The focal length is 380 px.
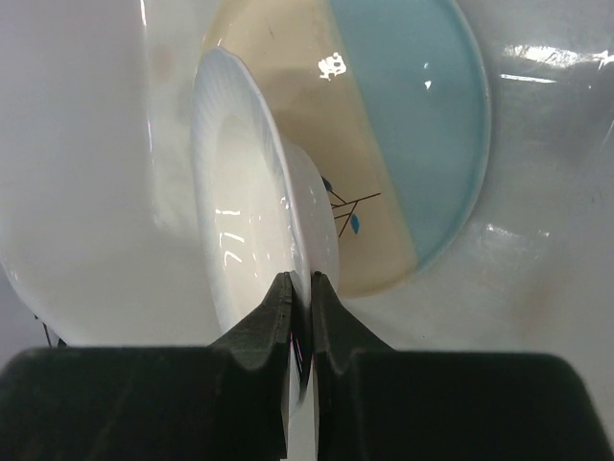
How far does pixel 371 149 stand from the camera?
21.0 cm

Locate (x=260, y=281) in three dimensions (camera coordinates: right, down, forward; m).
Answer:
(-0.028, 0.028, 0.225)

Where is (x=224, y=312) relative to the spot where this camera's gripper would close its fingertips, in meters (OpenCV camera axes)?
(-0.050, 0.030, 0.087)

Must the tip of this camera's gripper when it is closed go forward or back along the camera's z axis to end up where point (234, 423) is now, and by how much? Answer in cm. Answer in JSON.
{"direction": "back", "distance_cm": 10.8}

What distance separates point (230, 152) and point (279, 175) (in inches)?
2.91

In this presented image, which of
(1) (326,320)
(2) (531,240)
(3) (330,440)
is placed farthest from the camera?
(2) (531,240)

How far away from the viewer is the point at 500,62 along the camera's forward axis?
16.9cm

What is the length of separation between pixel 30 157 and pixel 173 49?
0.13 meters

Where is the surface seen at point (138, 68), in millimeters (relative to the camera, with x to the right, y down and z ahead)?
(-130, -128, 287)

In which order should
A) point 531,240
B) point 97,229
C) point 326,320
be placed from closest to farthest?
point 326,320
point 531,240
point 97,229

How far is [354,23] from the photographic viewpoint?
0.20 m

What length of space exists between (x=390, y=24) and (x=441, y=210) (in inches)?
3.81

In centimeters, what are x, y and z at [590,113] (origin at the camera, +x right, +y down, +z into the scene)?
(12.2, -5.2, 16.0)

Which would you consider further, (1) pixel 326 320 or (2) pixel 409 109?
(2) pixel 409 109

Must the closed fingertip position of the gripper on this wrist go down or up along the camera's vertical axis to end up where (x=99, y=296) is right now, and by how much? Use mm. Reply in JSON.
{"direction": "down", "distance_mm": 30}

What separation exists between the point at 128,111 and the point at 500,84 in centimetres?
25.8

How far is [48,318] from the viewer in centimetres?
27.8

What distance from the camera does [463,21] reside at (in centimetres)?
16.8

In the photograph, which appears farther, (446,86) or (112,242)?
(112,242)

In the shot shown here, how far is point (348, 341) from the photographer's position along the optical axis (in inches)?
3.22

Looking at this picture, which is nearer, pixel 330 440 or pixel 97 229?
pixel 330 440

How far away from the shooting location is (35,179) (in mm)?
254

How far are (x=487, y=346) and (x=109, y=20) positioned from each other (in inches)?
12.96

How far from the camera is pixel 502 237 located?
7.63 inches

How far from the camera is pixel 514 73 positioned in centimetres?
16.8

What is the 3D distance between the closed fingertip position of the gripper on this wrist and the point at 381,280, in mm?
94

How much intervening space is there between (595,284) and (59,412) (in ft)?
0.71
